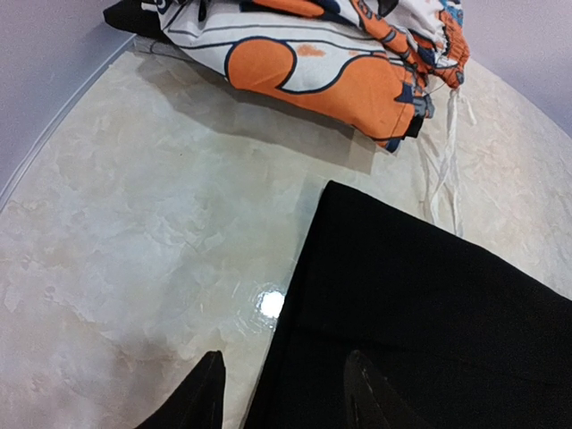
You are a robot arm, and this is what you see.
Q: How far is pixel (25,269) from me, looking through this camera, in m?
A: It's 0.145 meters away.
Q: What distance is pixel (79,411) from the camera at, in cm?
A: Around 12.1 centimeters.
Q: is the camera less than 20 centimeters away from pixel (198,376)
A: Yes
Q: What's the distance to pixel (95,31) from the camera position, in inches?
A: 8.9 inches.
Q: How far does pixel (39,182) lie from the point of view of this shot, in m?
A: Somewhere near 0.168 meters.
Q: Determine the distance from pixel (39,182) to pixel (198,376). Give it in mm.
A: ~189 millimeters
